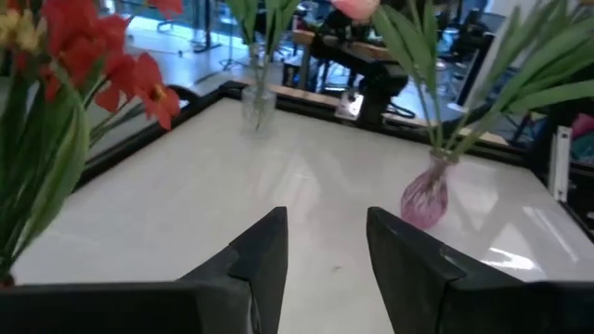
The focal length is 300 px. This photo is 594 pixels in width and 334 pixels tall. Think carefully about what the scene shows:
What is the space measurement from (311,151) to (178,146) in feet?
0.772

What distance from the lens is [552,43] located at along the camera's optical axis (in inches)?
10.51

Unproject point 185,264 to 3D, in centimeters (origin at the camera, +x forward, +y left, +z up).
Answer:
(31.5, 12.1, -10.0)

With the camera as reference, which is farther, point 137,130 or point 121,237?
point 137,130

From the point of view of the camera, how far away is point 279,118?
67.7 centimetres

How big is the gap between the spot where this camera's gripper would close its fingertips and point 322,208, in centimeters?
32.3

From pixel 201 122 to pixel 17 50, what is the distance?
488 millimetres

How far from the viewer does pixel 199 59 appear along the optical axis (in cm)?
379.2

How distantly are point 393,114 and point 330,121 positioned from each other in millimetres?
171

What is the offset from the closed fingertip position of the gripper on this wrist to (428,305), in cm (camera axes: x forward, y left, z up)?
(-4.5, -1.8, -1.0)

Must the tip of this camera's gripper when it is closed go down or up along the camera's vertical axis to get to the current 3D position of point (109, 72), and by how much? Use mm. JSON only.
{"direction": "up", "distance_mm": 68}

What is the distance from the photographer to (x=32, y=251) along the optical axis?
0.300m

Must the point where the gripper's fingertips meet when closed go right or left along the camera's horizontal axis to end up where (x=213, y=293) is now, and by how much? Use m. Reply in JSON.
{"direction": "left", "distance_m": 0.022}

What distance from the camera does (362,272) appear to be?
342 mm

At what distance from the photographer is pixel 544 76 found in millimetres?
282

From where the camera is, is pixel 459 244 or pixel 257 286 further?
pixel 459 244

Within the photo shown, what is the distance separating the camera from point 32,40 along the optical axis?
122mm

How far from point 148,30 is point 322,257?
5.360 metres

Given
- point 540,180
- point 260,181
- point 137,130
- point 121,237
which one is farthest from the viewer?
point 540,180

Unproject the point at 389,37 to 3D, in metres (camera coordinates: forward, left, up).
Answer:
(0.314, -0.094, 0.139)

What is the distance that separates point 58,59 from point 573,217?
2.288 ft

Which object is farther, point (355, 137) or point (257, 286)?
point (355, 137)

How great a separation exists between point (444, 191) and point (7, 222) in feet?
1.350

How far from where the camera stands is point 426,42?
31.7cm

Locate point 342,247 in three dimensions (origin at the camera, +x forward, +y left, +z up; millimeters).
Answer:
(371, -53, -96)

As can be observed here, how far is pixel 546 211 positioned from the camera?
51.0cm

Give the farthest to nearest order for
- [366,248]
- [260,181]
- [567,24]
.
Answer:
[260,181]
[366,248]
[567,24]
